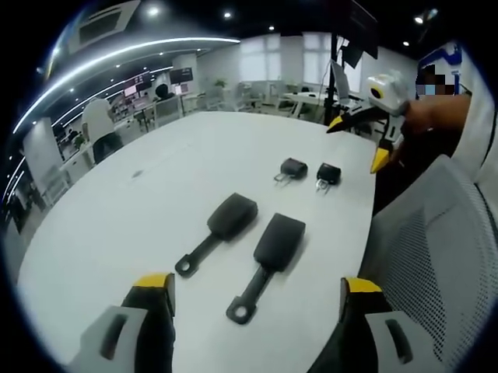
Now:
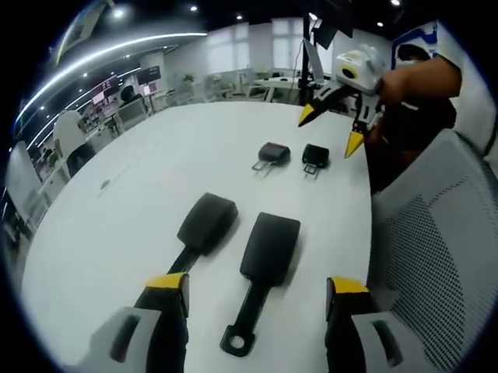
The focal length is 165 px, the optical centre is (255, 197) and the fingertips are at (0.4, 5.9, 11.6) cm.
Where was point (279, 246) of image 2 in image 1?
[286, 241]
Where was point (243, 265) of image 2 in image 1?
[256, 252]
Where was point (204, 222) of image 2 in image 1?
[230, 215]
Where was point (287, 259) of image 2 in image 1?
[292, 252]
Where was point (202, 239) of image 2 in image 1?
[227, 229]
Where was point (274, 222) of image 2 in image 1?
[285, 222]
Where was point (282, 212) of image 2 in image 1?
[293, 215]
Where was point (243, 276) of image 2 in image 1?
[255, 260]
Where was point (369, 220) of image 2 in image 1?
[367, 233]
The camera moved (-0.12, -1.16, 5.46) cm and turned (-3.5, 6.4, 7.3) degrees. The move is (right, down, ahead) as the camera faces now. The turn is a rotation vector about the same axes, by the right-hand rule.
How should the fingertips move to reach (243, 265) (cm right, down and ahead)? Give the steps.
Match in image 1: (256, 252)
Lens distortion: too large to triangulate
Estimated depth ~ 15.7 cm
Right of the camera ~ -1.2 cm
Down from the camera ~ 6.9 cm
From the fingertips = (right, down, depth) - fingertips = (-1.2, 6.9, 15.7) - (0.4, 5.9, 11.6) = (-1.6, 1.0, 4.1) cm
Between the fingers? no
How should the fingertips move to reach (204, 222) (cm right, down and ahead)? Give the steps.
Match in image 1: (230, 215)
Lens distortion: small
With the camera's turn undone = (230, 215) rotated by (3.5, -6.4, -7.3) degrees = (213, 209)
Disparity in y = 209 - 222 = -13 px
Pixels from centre = 209 - 197 = 12 px
Depth = (focal length * move down - pixels from centre * move ahead) / disparity = (165 * (-1.16) - 12 * 5.46) / (-13) = (-191.4 - 65.52) / (-13) = -256.92 / (-13) = 19.8 cm
Right of the camera ~ -6.4 cm
Down from the camera ~ 3.2 cm
From the fingertips = (right, down, depth) - fingertips = (-6.4, 3.2, 19.8) - (0.4, 5.9, 11.6) = (-6.8, -2.7, 8.2) cm
Between the fingers? no
